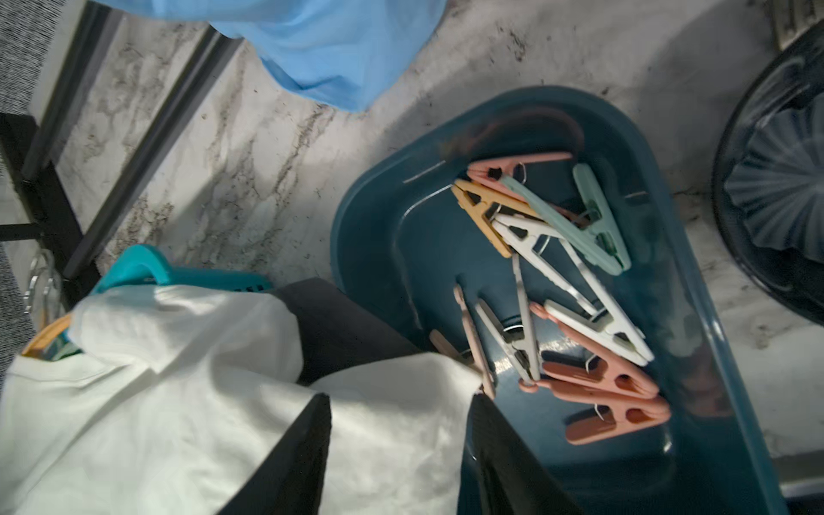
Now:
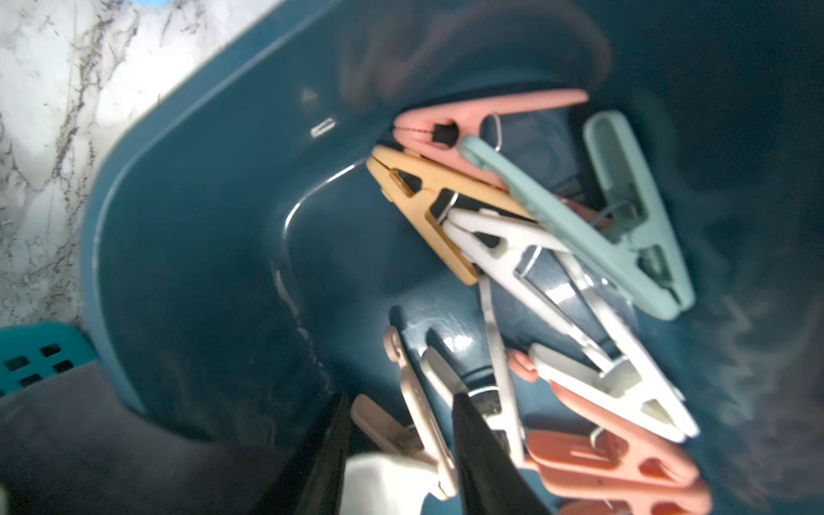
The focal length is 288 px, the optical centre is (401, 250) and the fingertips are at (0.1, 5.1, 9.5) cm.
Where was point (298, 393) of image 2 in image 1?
[400, 321]
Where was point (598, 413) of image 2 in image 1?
[585, 341]
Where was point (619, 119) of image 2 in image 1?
[586, 167]
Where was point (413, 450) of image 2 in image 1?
[467, 363]
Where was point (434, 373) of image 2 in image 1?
[483, 312]
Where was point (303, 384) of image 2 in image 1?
[402, 320]
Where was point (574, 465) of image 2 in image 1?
[571, 378]
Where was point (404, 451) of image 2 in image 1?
[460, 365]
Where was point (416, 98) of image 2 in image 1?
[480, 153]
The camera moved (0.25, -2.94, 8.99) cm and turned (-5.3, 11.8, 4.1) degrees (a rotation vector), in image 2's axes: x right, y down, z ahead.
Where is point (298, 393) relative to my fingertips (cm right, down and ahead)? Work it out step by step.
In image 1: (400, 321)
Lens distortion: small
Without the rotation = (400, 321) rotated by (5.3, -11.8, -4.1) degrees = (345, 296)
Parallax in y = 296 − 393 = -97 px
Pixels from centre = 296 − 250 = 46 px
Depth = (focal length × move down − pixels from centre × move ahead) / parallax = (288 × (-2.94) − 46 × 8.99) / (-97) = (-846.72 − 413.54) / (-97) = -1260.26 / (-97) = 13.0 cm
Right of the camera ≈ -4.7 cm
Down from the camera ≈ 6.0 cm
Offset = (right, down, depth) − fingertips = (-4.7, 6.0, 13.0) − (0.1, 5.1, 9.5) = (-4.8, 0.9, 3.5) cm
Between the fingers? no
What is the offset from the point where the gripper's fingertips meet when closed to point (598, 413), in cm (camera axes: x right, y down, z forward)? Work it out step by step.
In image 1: (585, 341)
Lens distortion: small
Without the rotation = (585, 341) rotated by (5.3, -11.8, -4.1) degrees = (512, 295)
Parallax in y = 295 − 413 = -118 px
Pixels from centre = 295 − 250 = 45 px
Depth = (focal length × move down − pixels from centre × move ahead) / parallax = (288 × (-2.94) − 45 × 8.99) / (-118) = (-846.72 − 404.55) / (-118) = -1251.27 / (-118) = 10.6 cm
Right of the camera ≈ 7.3 cm
Down from the camera ≈ 5.6 cm
Offset = (right, down, depth) − fingertips = (7.3, 5.6, 10.6) − (0.1, 5.1, 9.5) = (7.2, 0.5, 1.1) cm
Between the fingers? no
